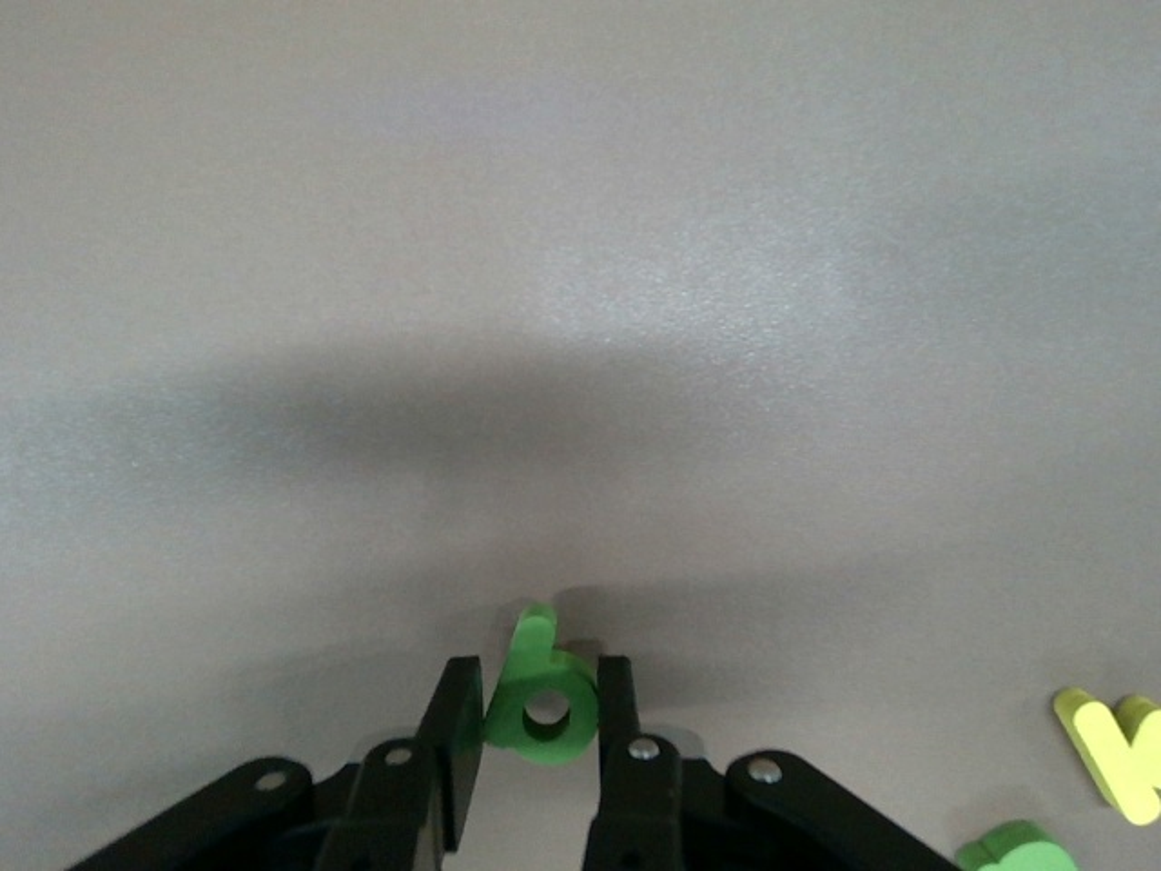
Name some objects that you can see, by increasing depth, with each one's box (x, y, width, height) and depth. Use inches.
green toy piece: [484, 604, 115, 160], 5.9 in
yellow toy letter: [1054, 688, 107, 138], 6.4 in

